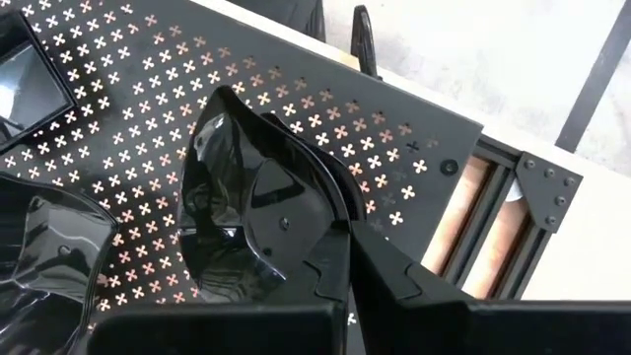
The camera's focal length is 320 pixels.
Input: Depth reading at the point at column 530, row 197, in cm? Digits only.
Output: 30
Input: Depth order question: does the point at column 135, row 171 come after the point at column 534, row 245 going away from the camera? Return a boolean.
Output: False
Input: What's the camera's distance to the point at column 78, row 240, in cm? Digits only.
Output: 18
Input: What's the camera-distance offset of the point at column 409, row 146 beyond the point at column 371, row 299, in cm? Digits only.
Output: 10
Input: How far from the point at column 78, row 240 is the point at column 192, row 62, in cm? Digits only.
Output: 12
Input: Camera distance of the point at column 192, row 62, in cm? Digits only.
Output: 18
